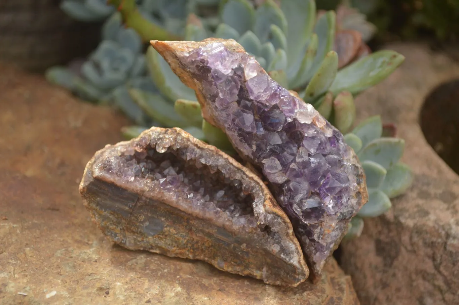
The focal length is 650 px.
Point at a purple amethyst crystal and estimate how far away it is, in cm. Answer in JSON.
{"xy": [276, 139], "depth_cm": 26.6}
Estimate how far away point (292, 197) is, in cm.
26.8
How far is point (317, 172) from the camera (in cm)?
26.4
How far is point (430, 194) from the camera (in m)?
0.325
